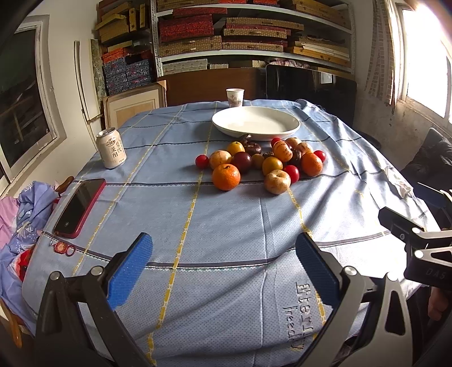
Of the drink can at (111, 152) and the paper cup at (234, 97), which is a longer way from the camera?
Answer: paper cup
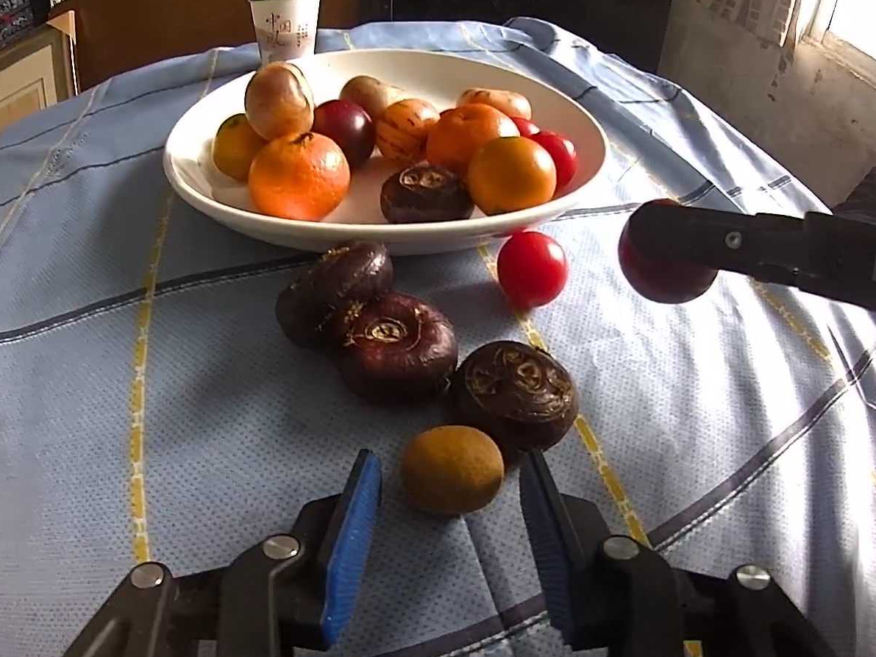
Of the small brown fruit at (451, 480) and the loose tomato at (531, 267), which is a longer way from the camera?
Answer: loose tomato
